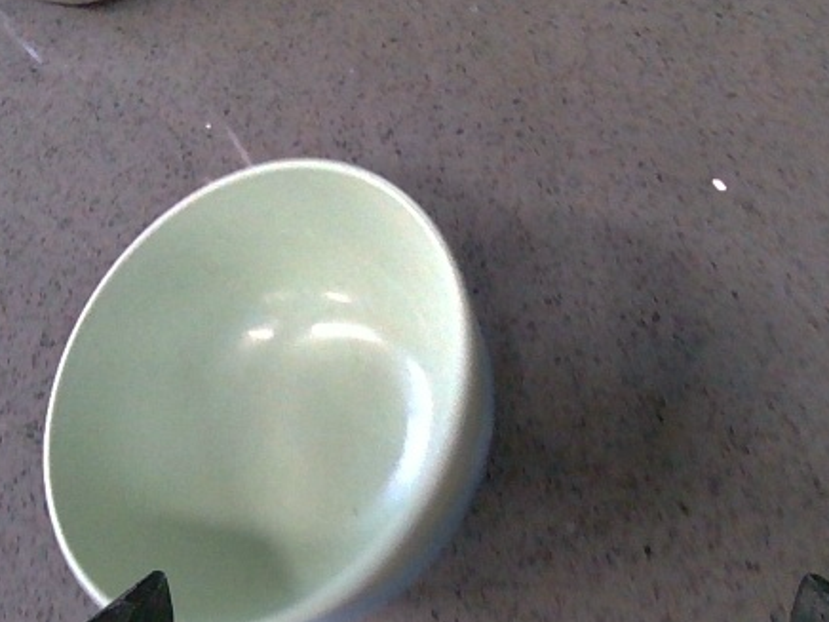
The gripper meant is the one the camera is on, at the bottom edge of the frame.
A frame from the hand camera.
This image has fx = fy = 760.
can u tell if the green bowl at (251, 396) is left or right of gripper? Easy: left.
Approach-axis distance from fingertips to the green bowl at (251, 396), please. 7 inches ahead.
